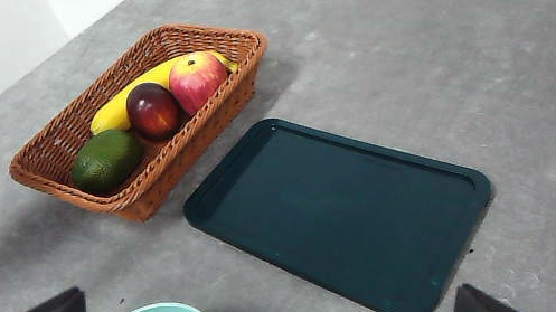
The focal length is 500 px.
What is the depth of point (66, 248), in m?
0.536
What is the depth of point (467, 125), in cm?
51.7
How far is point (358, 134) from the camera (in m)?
0.546
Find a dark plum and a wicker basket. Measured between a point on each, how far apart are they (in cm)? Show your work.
Dark plum: pixel (153, 111), depth: about 57.1 cm
Wicker basket: pixel (48, 143), depth: about 59.2 cm
Offset across the image: about 13.2 cm
Depth offset = 59.2 - 57.1 = 2.1 cm
Straight-line distance = sqrt(offset across the image^2 + depth offset^2) = sqrt(13.2^2 + 2.1^2) = 13.4 cm
